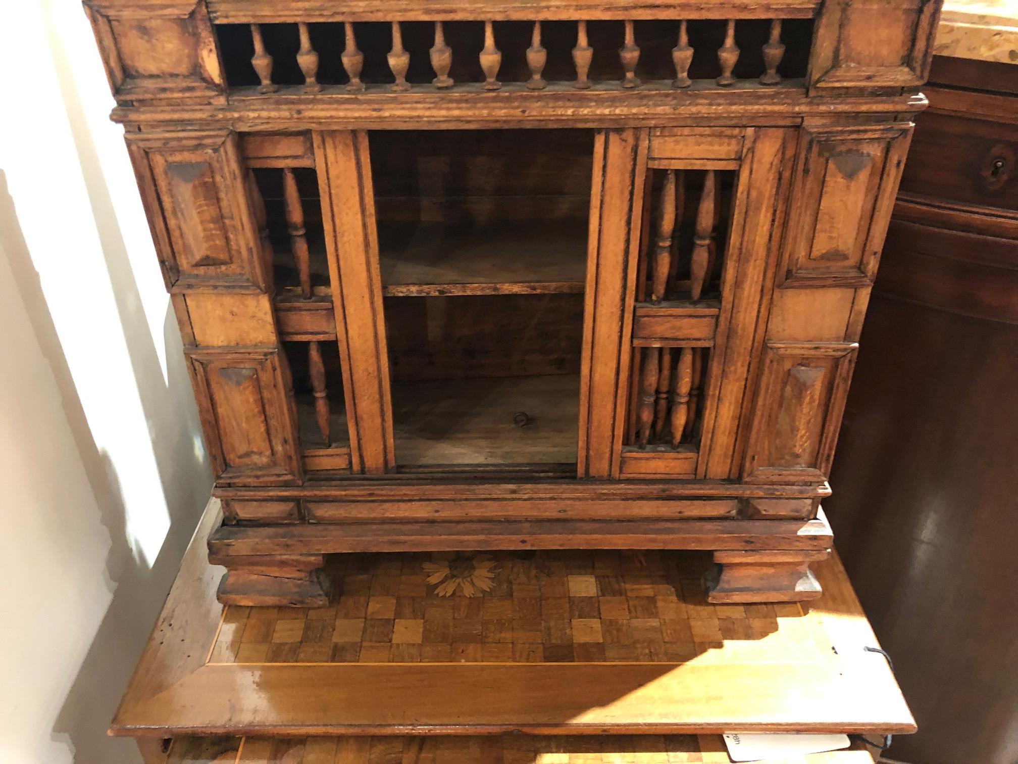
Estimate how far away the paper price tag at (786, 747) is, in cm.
107.4
